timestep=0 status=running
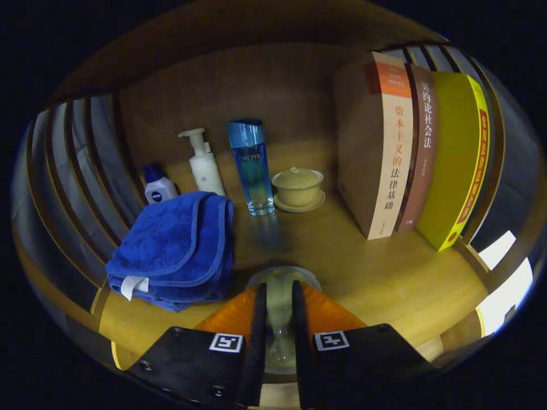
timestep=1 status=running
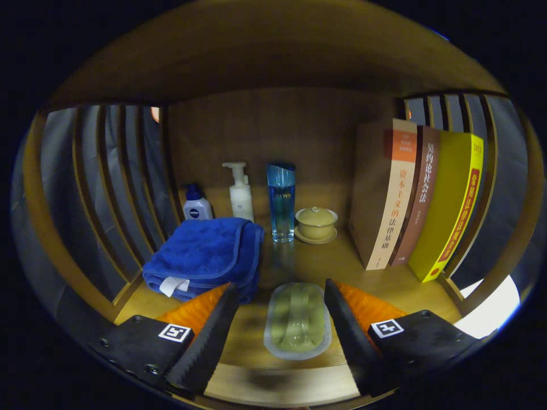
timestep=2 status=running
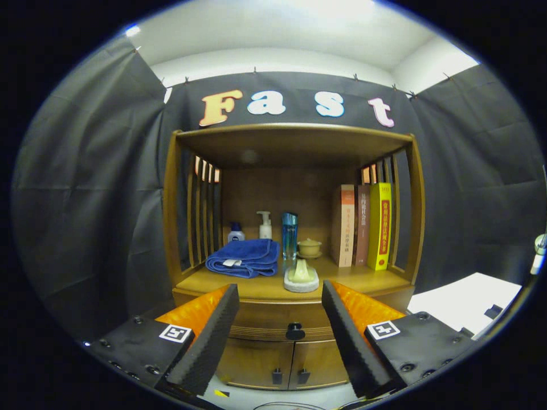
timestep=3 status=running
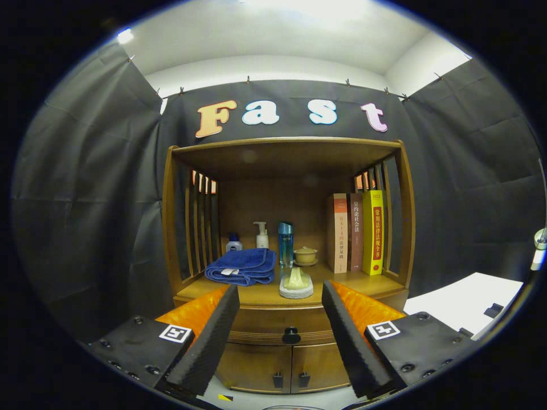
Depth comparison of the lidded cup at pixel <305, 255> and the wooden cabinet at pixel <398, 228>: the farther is the wooden cabinet.
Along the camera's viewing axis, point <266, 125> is 1057 mm out.
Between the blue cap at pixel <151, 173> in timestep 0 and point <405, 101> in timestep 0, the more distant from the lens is the blue cap at pixel <151, 173> in timestep 0.
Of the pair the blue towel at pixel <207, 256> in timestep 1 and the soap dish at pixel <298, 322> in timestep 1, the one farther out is the blue towel.
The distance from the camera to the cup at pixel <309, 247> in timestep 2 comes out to 608 mm.
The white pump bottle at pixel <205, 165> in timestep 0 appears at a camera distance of 299 mm.
